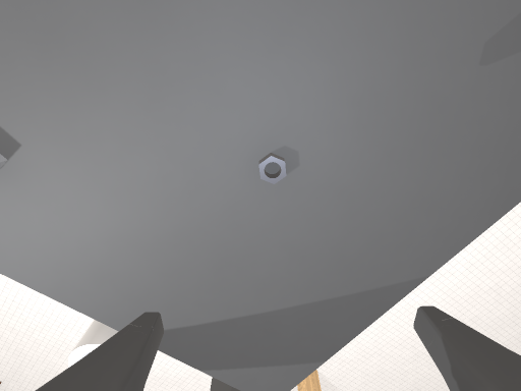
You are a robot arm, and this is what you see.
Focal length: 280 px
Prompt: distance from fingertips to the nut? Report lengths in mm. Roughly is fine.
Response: 180 millimeters

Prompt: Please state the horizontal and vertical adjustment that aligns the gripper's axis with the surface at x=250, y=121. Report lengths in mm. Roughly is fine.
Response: 21 millimeters to the left; 55 millimeters up

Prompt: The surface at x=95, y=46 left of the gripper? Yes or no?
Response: yes

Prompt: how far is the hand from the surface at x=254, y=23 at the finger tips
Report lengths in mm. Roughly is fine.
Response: 232 millimeters

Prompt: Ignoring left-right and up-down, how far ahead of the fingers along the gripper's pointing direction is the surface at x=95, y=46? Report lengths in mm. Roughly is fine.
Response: 188 millimeters

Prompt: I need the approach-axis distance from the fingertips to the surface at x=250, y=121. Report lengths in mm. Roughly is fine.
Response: 187 millimeters

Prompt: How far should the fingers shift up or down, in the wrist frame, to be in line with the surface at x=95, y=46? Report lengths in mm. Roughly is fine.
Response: 119 millimeters up

